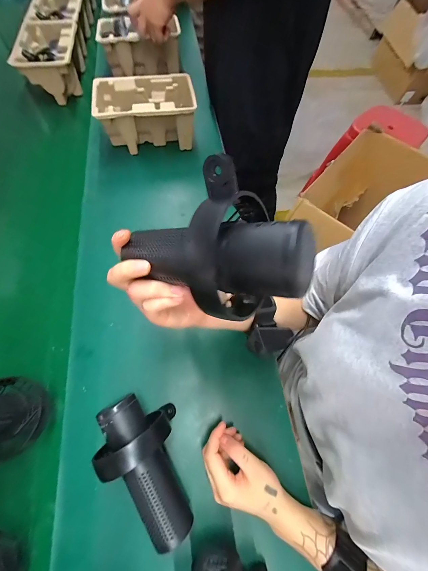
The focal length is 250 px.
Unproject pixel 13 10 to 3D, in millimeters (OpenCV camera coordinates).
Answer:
(-953, -1304, 1107)

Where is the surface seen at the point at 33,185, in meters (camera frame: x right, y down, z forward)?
(-0.545, -0.303, 0.724)

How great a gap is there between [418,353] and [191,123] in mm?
605

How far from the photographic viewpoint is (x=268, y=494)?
0.314 meters

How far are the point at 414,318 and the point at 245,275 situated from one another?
0.140 meters

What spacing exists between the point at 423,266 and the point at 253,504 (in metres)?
0.318

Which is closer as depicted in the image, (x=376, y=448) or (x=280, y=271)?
(x=280, y=271)

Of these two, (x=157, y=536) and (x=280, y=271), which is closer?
(x=280, y=271)

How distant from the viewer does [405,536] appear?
0.193m

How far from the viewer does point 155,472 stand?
311 millimetres

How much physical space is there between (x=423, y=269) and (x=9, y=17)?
6.310ft

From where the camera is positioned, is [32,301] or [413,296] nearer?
[413,296]

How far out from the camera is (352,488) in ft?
0.771

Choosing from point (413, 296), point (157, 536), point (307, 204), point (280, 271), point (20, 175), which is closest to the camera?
point (280, 271)

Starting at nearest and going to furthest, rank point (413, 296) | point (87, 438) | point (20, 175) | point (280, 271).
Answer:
1. point (280, 271)
2. point (413, 296)
3. point (87, 438)
4. point (20, 175)

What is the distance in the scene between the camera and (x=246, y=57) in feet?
1.777

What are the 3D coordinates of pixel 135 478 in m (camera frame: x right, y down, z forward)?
(-0.096, 0.232, 0.307)

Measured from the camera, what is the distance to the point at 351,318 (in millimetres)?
262

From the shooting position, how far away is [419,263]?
0.207 m

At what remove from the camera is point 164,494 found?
30.9cm

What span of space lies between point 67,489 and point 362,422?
390 millimetres

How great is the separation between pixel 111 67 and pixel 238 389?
2.945ft

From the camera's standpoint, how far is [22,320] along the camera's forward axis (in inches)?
31.56
